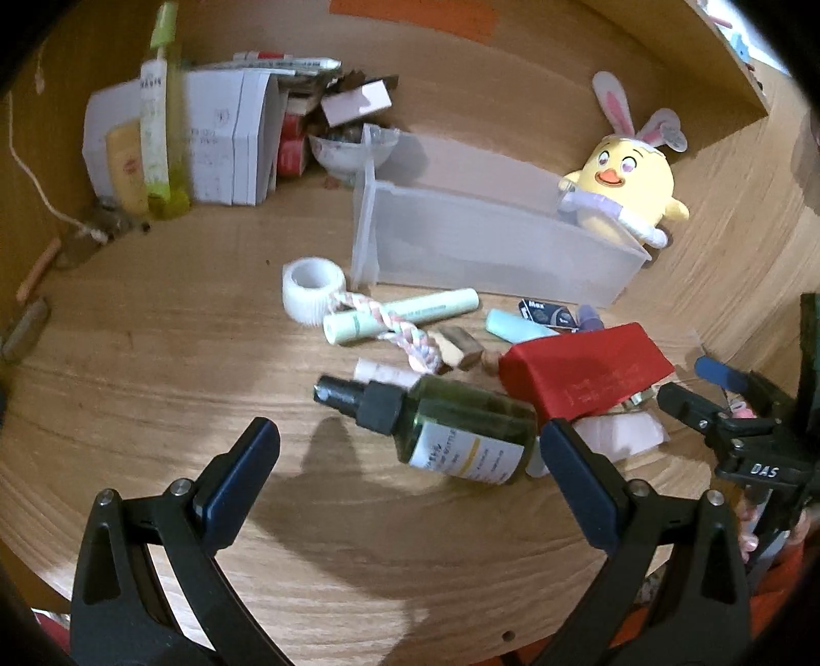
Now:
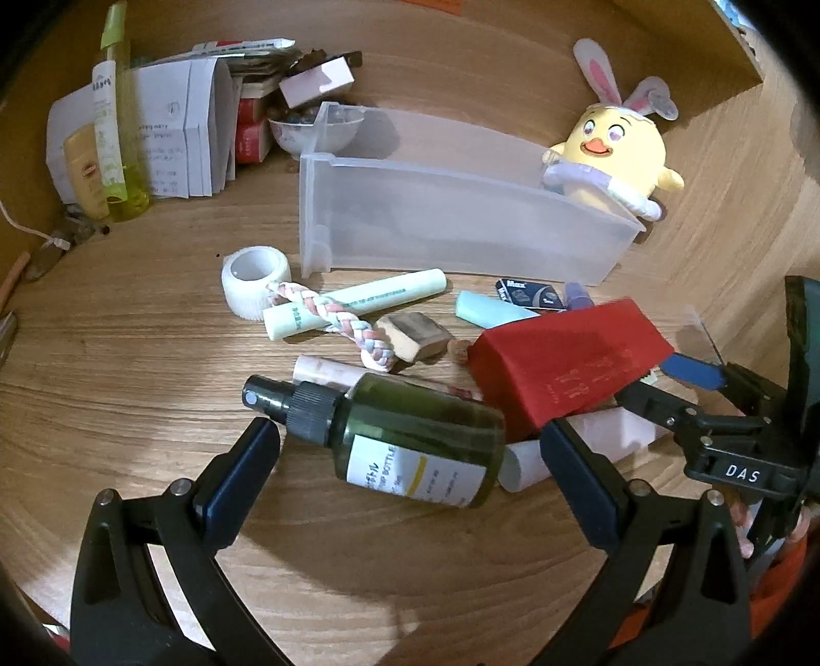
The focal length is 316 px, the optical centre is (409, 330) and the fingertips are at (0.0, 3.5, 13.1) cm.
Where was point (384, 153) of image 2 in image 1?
[414, 173]
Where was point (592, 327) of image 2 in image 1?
[605, 344]
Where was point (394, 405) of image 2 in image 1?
[454, 399]
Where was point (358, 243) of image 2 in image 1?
[402, 261]
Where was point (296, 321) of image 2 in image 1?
[356, 328]
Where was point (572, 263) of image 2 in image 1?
[585, 287]
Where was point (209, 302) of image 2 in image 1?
[263, 305]
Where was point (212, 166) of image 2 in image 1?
[258, 176]
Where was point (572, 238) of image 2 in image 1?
[584, 263]
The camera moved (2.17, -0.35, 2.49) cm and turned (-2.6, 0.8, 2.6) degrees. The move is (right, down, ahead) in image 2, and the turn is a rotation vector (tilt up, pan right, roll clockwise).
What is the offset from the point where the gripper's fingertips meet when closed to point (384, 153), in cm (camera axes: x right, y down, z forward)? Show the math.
Match in image 1: (414, 173)
Lens distortion: too large to triangulate
Depth ≈ 27.4 cm
Right of the camera ≈ -2.5 cm
Down from the camera ≈ -17.4 cm
Offset = (right, down, depth) - fingertips = (-2.5, -17.4, 27.4) - (0.0, 3.5, 13.1) = (-2.5, -20.9, 14.3) cm
Between the fingers? no
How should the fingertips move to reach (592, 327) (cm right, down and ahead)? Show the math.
Match in image 1: (605, 344)
Lens distortion: too large to triangulate
Depth ≈ 16.0 cm
Right of the camera ≈ 10.5 cm
Down from the camera ≈ -0.2 cm
Offset = (right, down, depth) - fingertips = (10.5, -0.2, 16.0) - (0.0, 3.5, 13.1) = (10.5, -3.7, 2.9) cm
Between the fingers? no
